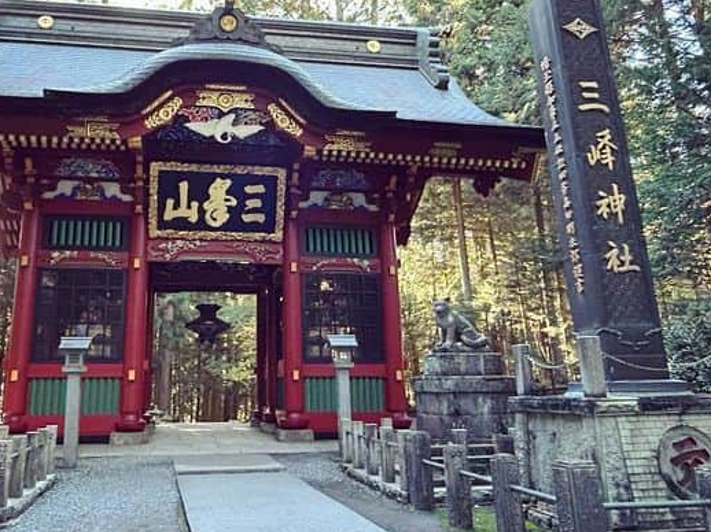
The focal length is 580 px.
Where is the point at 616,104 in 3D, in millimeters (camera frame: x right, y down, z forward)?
(2428, -1577, 5948)

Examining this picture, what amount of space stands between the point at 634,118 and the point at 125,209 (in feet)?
29.1

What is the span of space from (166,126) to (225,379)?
18876mm

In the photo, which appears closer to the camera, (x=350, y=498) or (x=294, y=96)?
(x=350, y=498)

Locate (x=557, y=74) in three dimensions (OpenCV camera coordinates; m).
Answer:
(1.88, -1.88, 5.89)

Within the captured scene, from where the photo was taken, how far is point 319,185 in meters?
11.3

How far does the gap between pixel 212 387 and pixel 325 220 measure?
62.9 feet

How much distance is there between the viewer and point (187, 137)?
9767 mm

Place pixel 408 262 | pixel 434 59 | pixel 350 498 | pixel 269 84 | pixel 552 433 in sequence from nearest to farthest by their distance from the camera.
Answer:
pixel 552 433 → pixel 350 498 → pixel 269 84 → pixel 434 59 → pixel 408 262

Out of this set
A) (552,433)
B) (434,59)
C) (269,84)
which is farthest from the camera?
(434,59)

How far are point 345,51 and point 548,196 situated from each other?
6.15m

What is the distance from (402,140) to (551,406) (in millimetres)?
6004

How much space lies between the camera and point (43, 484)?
19.8 feet

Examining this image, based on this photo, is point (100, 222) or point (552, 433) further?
point (100, 222)

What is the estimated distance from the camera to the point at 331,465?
26.8ft

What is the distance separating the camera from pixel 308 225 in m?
11.1

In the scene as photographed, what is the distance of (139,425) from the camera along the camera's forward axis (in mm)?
9392

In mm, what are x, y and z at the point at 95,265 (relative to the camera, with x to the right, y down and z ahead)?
(-4659, -27, 9678)

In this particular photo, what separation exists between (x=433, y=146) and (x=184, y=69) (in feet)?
14.4

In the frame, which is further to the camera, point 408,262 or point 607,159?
point 408,262

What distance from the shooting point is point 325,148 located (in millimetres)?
9974

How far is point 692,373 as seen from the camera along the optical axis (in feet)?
25.0

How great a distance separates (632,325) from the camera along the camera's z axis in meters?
5.33
